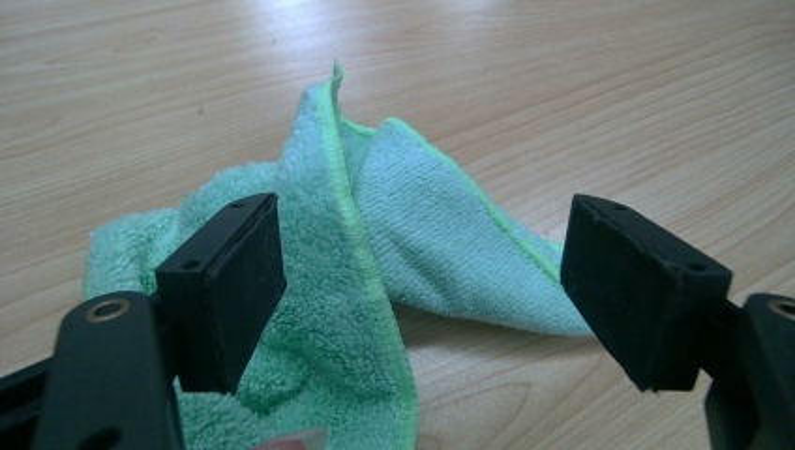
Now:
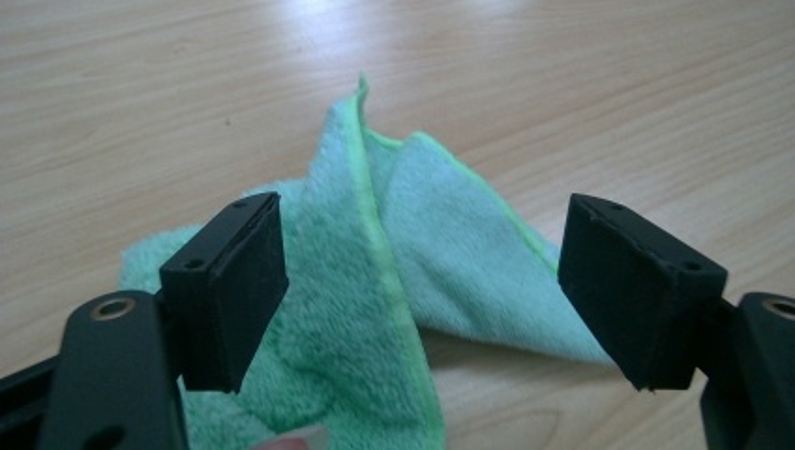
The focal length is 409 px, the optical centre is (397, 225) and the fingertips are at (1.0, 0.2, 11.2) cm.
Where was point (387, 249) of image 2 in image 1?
[360, 225]
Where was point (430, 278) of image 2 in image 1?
[403, 254]
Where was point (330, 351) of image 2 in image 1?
[305, 326]
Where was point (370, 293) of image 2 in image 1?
[343, 268]
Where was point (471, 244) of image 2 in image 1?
[442, 223]
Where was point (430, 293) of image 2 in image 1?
[403, 269]
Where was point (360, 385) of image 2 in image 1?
[335, 359]
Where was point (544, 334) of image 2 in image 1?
[513, 308]
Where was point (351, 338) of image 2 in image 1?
[325, 312]
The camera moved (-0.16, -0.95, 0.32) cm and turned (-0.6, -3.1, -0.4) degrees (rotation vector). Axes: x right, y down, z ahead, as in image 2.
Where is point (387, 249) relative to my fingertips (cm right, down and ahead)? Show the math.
Match in image 1: (360, 225)
Lens distortion: small
Without the rotation = (360, 225) rotated by (0.6, 3.1, 0.4) degrees = (382, 221)
Parallax in y = 221 - 249 = -28 px
Pixels from centre = 221 - 225 = -4 px
Depth = (focal length * move down - pixels from centre * move ahead) / parallax = (409 * (-0.95) - (-4) * 0.32) / (-28) = (-388.55 - (-1.28)) / (-28) = -387.27 / (-28) = 13.8 cm
Right of the camera = (x - centre x) * depth / focal length = (387 - 397) * 13.8 / 409 = -0.3 cm
Down from the camera = (y - centre y) * depth / focal length = (249 - 225) * 13.8 / 409 = 0.8 cm
Offset = (right, down, depth) - fingertips = (-0.3, 0.8, 13.8) - (1.0, 0.2, 11.2) = (-1.3, 0.6, 2.6) cm
If I closed now, would that point be between the fingertips? no
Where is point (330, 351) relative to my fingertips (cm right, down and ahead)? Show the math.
Match in image 1: (305, 326)
Lens distortion: small
Without the rotation = (305, 326) rotated by (0.6, 3.1, 0.4) degrees = (328, 320)
Parallax in y = 320 - 351 = -31 px
Pixels from centre = 320 - 225 = 95 px
Depth = (focal length * move down - pixels from centre * move ahead) / parallax = (409 * (-0.95) - 95 * 0.32) / (-31) = (-388.55 - 30.4) / (-31) = -418.95 / (-31) = 13.5 cm
Right of the camera = (x - centre x) * depth / focal length = (330 - 397) * 13.5 / 409 = -2.2 cm
Down from the camera = (y - centre y) * depth / focal length = (351 - 225) * 13.5 / 409 = 4.2 cm
Offset = (right, down, depth) - fingertips = (-2.2, 4.2, 13.5) - (1.0, 0.2, 11.2) = (-3.2, 4.0, 2.3) cm
If I closed now, would that point be between the fingertips? no
